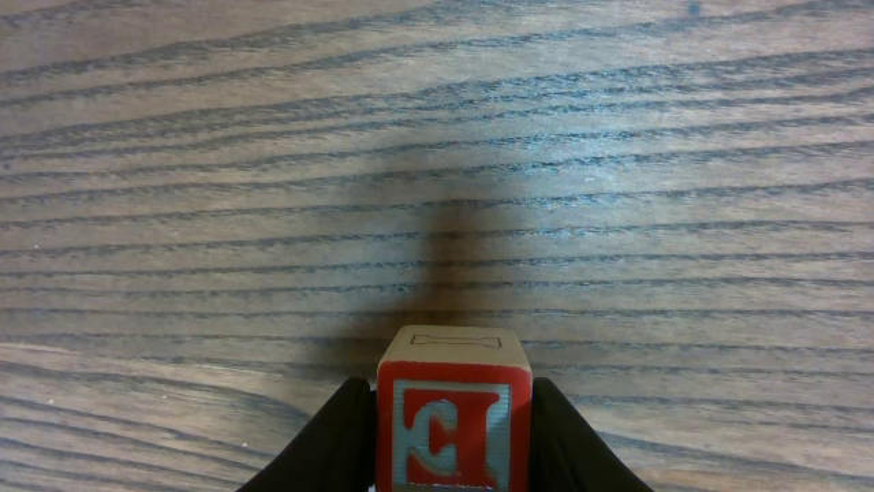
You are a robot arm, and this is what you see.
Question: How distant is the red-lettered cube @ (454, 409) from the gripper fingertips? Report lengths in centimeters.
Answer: roughly 1.8 centimeters

